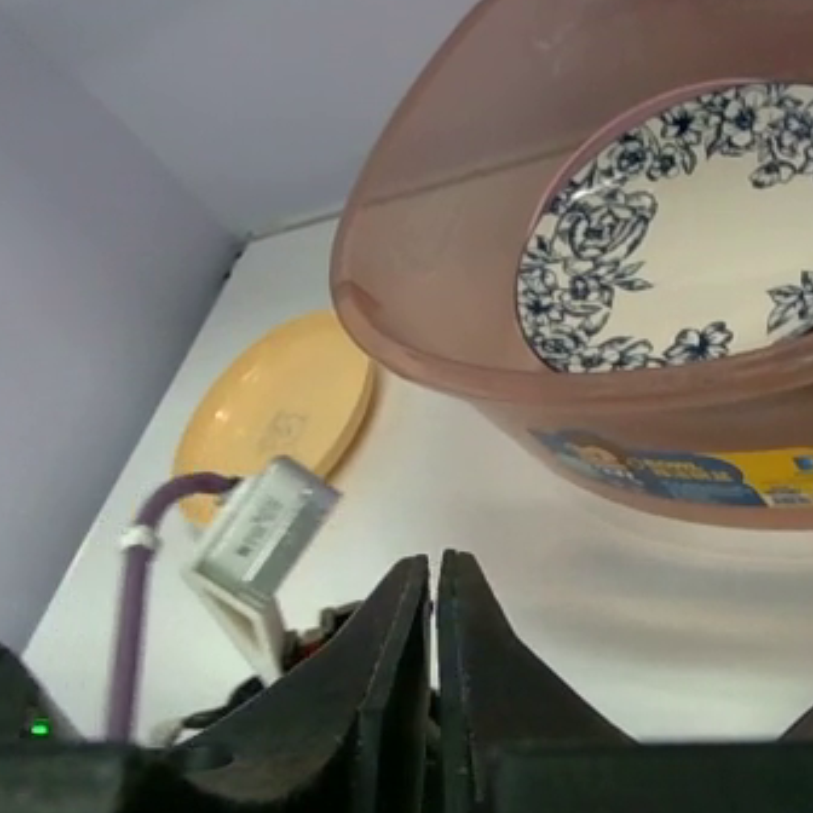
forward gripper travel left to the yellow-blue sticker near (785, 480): 0.15 meters
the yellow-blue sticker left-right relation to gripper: right
